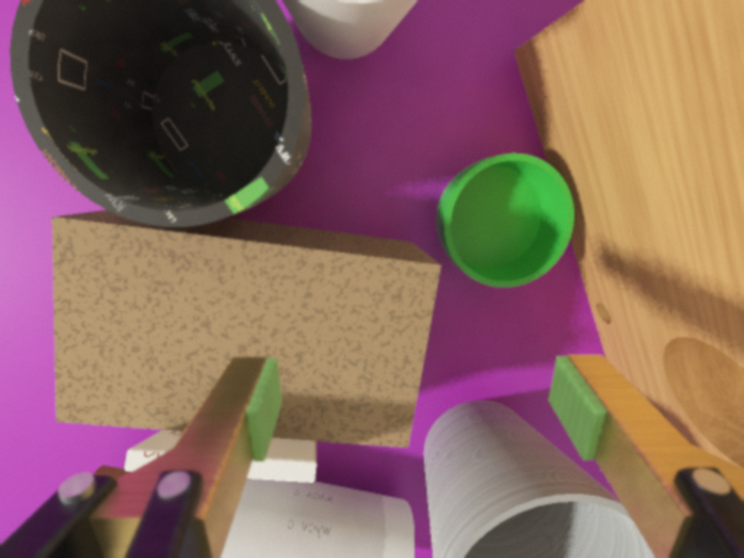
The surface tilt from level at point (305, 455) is 70°.
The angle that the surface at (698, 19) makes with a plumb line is 0°.
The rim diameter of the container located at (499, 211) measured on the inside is 0.053 meters.
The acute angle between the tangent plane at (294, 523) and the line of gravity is 36°.
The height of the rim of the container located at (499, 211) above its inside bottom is 0.022 meters.
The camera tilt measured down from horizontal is 76°.
